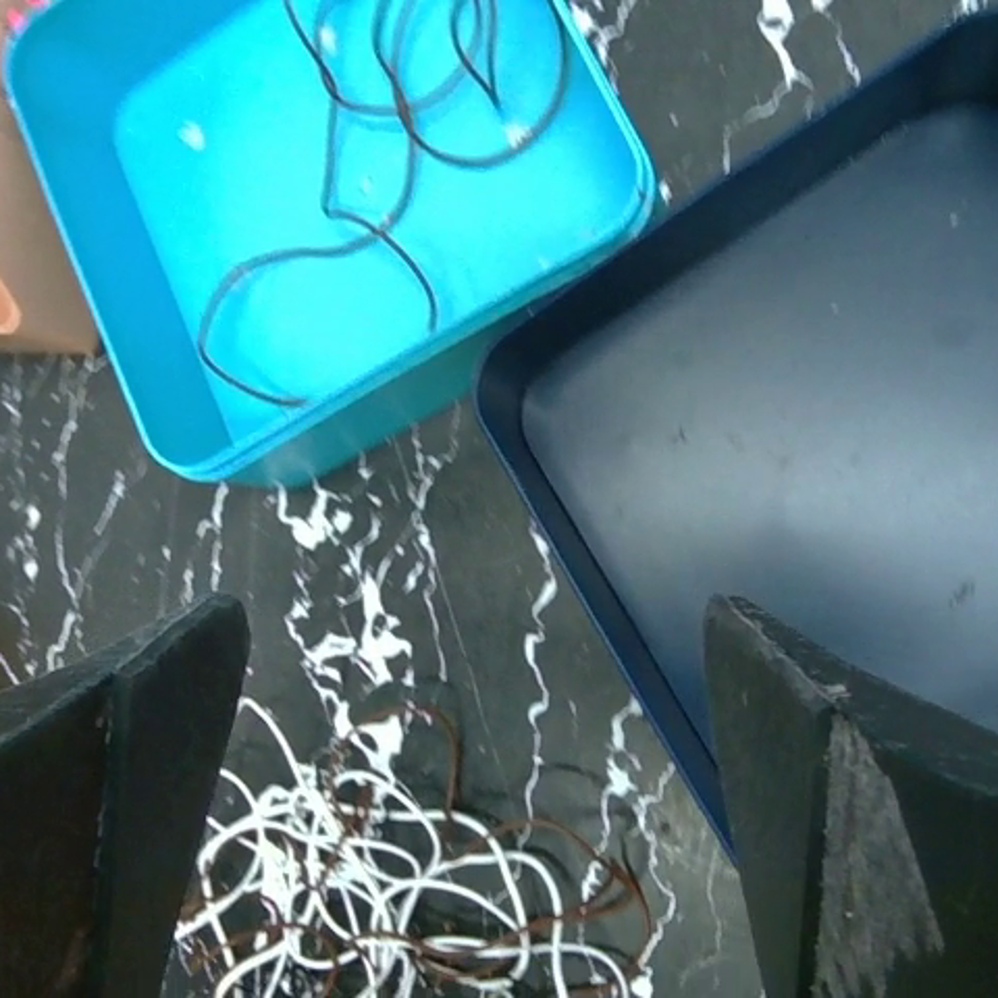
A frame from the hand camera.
Question: Starting from the centre of the picture, which direction leads away from the light blue tray @ (167, 92), left or right?
Answer: right

Question: With the gripper at the image centre, which of its sides is less likely to bump the light blue tray @ (167, 92), right or left?
Answer: right

